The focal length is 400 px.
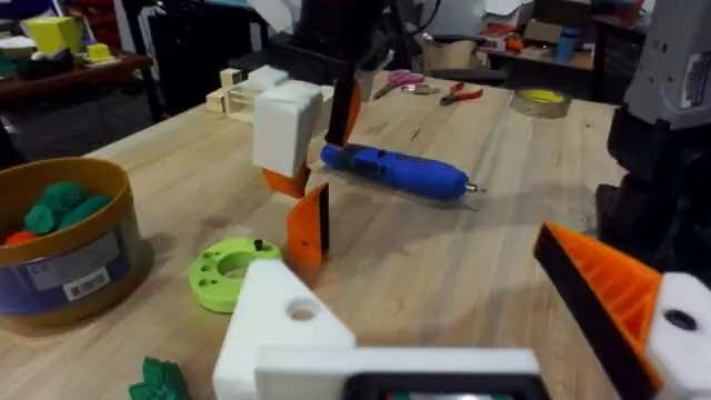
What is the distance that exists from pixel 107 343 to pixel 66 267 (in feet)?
0.237

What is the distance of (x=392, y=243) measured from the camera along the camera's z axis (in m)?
0.448

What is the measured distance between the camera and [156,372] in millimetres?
282

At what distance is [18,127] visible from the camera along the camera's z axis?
2794mm

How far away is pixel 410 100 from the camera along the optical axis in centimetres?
84.4

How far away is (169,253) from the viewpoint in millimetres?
427

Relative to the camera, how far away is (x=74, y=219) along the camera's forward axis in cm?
35.1

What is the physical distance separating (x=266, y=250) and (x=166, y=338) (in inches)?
4.57

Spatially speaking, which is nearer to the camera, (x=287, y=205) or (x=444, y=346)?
(x=444, y=346)

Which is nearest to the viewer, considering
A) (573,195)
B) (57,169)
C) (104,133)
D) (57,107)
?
(57,169)

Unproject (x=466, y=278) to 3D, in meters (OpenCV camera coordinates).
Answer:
(0.114, 0.075, 0.407)

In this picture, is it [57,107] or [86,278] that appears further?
[57,107]

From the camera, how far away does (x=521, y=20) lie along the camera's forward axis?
2062 millimetres

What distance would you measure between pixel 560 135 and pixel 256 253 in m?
0.581

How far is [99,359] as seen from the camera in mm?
321

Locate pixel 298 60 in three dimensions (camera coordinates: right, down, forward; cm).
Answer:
(-3.7, -9.7, 27.5)

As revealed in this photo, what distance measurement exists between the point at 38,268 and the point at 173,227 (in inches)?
6.71
